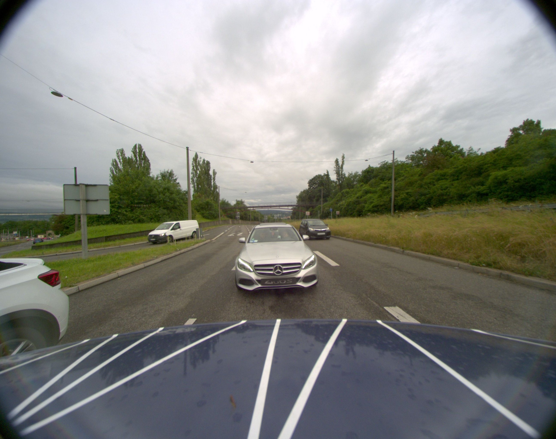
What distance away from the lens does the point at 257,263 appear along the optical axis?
3.98 metres

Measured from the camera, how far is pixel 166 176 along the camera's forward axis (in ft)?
111

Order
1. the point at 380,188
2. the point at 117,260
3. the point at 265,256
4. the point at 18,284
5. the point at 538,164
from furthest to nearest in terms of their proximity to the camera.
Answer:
1. the point at 380,188
2. the point at 538,164
3. the point at 117,260
4. the point at 265,256
5. the point at 18,284

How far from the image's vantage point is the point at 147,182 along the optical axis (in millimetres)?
28339

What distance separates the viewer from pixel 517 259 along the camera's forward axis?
5.13 metres

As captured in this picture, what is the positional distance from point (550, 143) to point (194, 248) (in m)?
34.7

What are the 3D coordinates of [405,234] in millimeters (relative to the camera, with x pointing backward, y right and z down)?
(-8643, 5596, 583)

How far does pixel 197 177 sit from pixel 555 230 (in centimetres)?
7480

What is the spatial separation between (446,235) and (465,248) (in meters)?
0.98

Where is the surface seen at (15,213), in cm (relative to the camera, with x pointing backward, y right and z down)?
(-5214, -7035, -228)

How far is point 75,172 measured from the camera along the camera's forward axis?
29.2m

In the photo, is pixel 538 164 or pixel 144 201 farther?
pixel 144 201

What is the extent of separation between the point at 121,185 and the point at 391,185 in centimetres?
4684

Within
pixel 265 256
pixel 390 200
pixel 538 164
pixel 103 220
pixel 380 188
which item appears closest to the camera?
pixel 265 256

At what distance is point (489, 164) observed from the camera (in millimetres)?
23292

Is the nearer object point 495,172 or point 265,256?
point 265,256

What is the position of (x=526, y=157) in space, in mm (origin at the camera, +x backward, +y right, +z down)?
(-20558, 26102, -6773)

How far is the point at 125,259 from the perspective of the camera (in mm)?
8424

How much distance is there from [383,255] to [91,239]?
24518 mm

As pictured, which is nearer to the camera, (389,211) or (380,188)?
(389,211)

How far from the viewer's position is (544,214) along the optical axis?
244 inches

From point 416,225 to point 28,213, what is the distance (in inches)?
3298

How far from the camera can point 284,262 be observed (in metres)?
4.01
